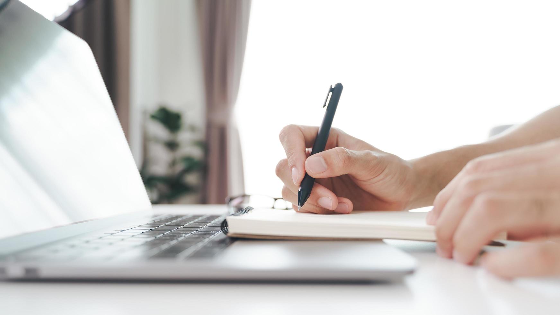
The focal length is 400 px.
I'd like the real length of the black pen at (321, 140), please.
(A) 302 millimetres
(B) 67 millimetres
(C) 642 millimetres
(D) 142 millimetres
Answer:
D
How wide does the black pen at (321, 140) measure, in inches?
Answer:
0.5 inches
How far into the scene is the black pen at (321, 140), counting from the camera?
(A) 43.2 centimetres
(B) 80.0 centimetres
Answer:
A
